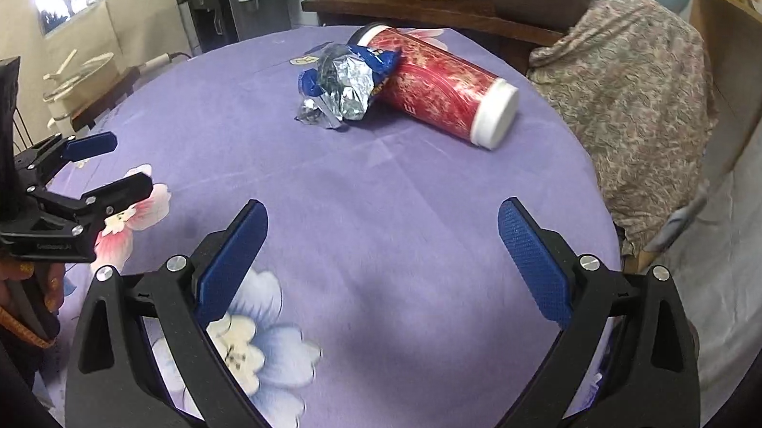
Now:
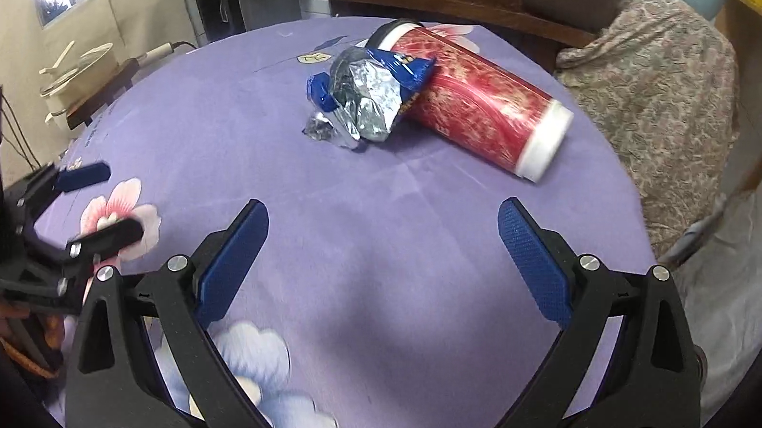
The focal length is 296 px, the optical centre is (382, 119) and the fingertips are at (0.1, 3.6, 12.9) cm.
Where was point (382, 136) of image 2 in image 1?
[360, 115]
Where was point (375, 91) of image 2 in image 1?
[355, 81]
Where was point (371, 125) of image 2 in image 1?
[352, 109]
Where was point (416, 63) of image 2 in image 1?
[385, 54]
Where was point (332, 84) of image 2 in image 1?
[320, 77]
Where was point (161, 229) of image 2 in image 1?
[171, 201]
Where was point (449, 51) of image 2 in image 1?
[413, 44]
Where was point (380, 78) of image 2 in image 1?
[358, 70]
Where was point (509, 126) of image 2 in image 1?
[461, 100]
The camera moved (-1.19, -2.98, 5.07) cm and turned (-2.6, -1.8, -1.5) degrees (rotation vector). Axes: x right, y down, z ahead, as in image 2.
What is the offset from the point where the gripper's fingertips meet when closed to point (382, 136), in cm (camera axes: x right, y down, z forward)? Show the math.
Same point in image 1: (360, 115)
Lens distortion: small
Without the rotation = (360, 115) rotated by (2.6, 1.8, 1.5) degrees = (370, 101)
Shift in y = 101 - 136 = -35 px
Pixels from centre = 101 - 119 = -18 px
Depth = (focal length * move down - pixels from centre * move ahead) / shift = (296 * (-2.98) - (-18) * 5.07) / (-35) = (-882.08 - (-91.26)) / (-35) = -790.82 / (-35) = 22.6 cm
Right of the camera = (x - centre x) * depth / focal length = (382 - 382) * 22.6 / 296 = 0.0 cm
Down from the camera = (y - centre y) * depth / focal length = (136 - 119) * 22.6 / 296 = 1.3 cm
From the fingertips = (right, down, depth) - fingertips = (0.0, 1.3, 22.6) - (0.1, 3.6, 12.9) = (-0.1, -2.3, 9.7) cm
Is that point where the fingertips would close? no
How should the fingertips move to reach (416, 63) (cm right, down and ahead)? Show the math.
Same point in image 1: (385, 54)
Lens distortion: small
Without the rotation = (385, 54) rotated by (2.6, 1.8, 1.5) degrees = (396, 40)
Shift in y = 40 - 63 = -23 px
Pixels from centre = 40 - 119 = -79 px
Depth = (focal length * move down - pixels from centre * move ahead) / shift = (296 * (-2.98) - (-79) * 5.07) / (-23) = (-882.08 - (-400.53)) / (-23) = -481.55 / (-23) = 20.9 cm
Right of the camera = (x - centre x) * depth / focal length = (416 - 382) * 20.9 / 296 = 2.4 cm
Down from the camera = (y - centre y) * depth / focal length = (63 - 119) * 20.9 / 296 = -4.0 cm
From the fingertips = (right, down, depth) - fingertips = (2.4, -4.0, 20.9) - (0.1, 3.6, 12.9) = (2.3, -7.6, 8.0) cm
Is that point where the fingertips would close? no
